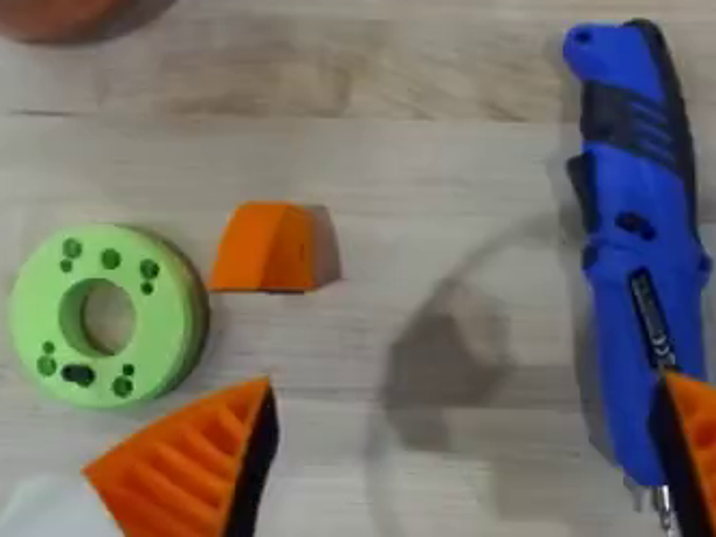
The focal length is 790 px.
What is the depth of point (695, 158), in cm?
37.0
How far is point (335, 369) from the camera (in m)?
0.39
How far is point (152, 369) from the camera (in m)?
0.37
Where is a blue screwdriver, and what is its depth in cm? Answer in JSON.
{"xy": [637, 266], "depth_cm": 33.4}
